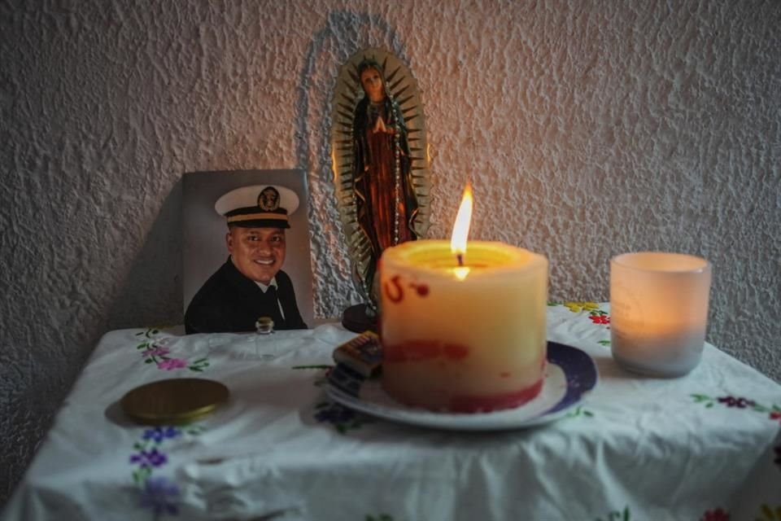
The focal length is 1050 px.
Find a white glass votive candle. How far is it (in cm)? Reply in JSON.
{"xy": [659, 312], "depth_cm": 83.1}
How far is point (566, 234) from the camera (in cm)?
109.1
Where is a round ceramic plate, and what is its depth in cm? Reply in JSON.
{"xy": [532, 413], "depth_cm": 74.4}
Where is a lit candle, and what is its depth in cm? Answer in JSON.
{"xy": [463, 321], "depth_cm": 73.4}
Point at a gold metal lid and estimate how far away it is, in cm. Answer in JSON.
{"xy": [173, 400], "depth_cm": 78.2}
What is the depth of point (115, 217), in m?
1.011
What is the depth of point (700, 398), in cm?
79.9
